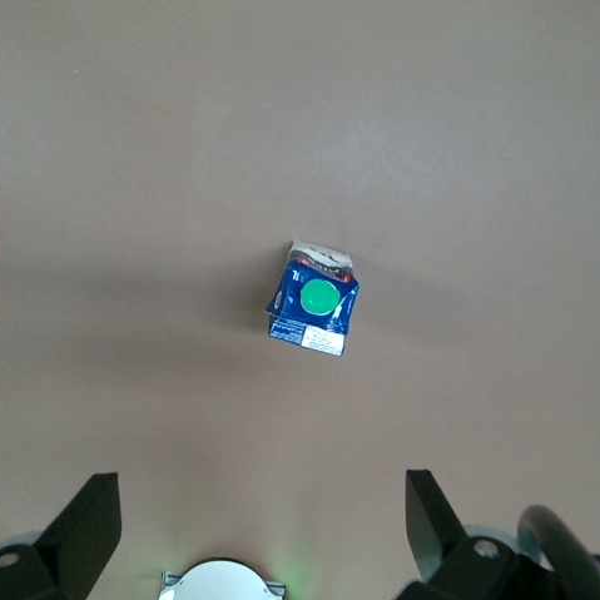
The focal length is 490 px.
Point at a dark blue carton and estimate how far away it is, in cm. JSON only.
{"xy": [310, 310], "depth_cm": 44.3}
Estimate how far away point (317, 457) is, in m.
0.69
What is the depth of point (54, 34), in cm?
58.1
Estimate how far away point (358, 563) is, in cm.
72.1
